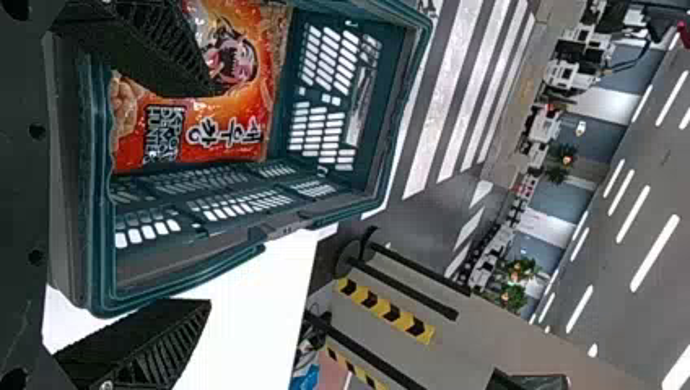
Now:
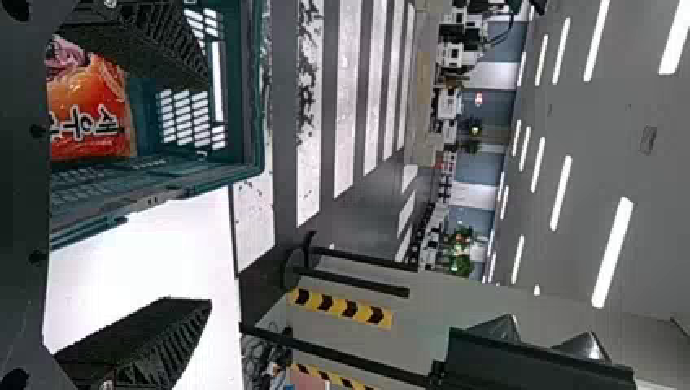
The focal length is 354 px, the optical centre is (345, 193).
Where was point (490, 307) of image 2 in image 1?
[539, 356]
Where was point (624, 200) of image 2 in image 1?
out of view
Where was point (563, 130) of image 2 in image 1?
[678, 186]
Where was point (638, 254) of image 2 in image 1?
out of view
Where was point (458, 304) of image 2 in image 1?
[504, 342]
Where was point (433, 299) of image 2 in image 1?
[479, 329]
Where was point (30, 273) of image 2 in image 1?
on the gripper
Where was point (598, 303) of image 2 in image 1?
out of view
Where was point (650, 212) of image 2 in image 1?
out of view
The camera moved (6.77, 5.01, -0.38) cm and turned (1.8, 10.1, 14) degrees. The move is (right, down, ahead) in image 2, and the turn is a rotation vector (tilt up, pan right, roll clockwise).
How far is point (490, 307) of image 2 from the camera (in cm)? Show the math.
Match in image 1: (539, 356)
Lens distortion: small
With the camera's turn undone = (539, 356) rotated by (-1.8, -10.1, -14) degrees = (498, 314)
Shift in x = 498 - 490 = 8 px, too small to triangulate
Estimated depth ≈ 259.1 cm
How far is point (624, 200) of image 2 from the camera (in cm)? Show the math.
Match in image 1: out of view, so can't triangulate
Estimated depth ≈ 348.8 cm
